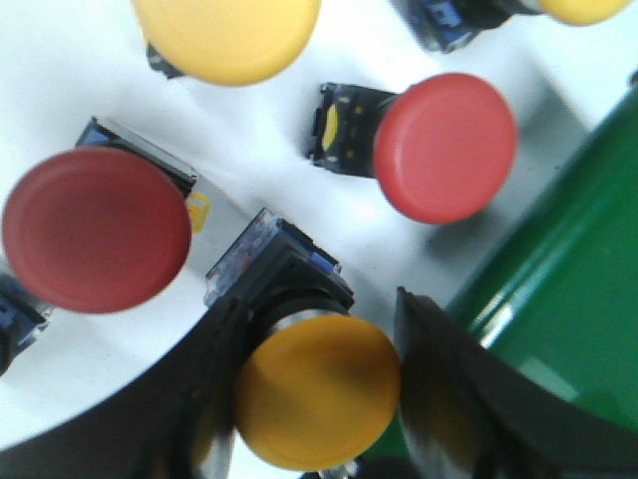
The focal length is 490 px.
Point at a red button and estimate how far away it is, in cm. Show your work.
Position in the image: (96, 222)
Opposite edges: (96, 147), (96, 311)
Size in pixels = 311 − 147 = 164 px
Real size ≈ 3.7 cm
Depth = focal length × real size / size in pixels = 490 × 3.7 / 164 = 11.1 cm
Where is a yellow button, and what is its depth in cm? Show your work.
Position in the image: (224, 42)
Opposite edges: (150, 42), (306, 42)
Size in pixels = 306 − 150 = 156 px
Real size ≈ 3.2 cm
Depth = focal length × real size / size in pixels = 490 × 3.2 / 156 = 10.1 cm
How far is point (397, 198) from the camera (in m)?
0.124
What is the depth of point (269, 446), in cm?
10.6
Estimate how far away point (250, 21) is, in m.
0.101
